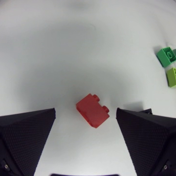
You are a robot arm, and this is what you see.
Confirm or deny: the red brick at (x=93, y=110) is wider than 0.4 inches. Yep
